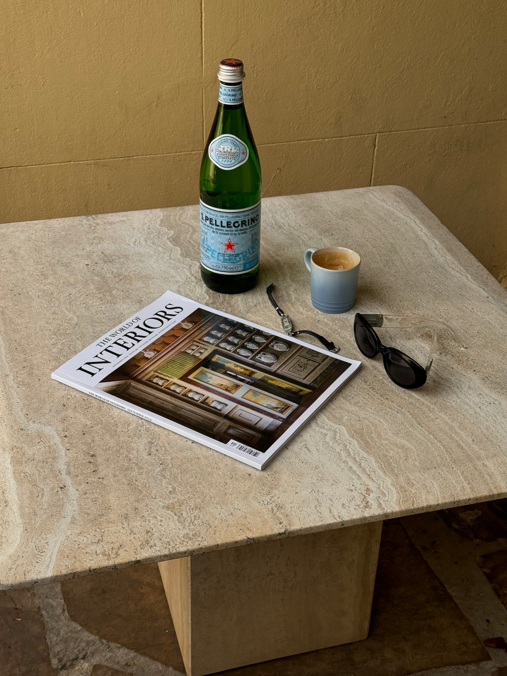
larger object (the magazine at column 211, row 378 vs the light blue ceramic mug at column 332, row 278) - The magazine
the light blue ceramic mug at column 332, row 278 grip opening - 2 inches
3D distance between the light blue ceramic mug at column 332, row 278 and the green glass bottle at column 230, row 193 - 7 inches
width of the green glass bottle at column 230, row 193 - 3 inches
the green glass bottle at column 230, row 193 longest visible dimension - 11 inches
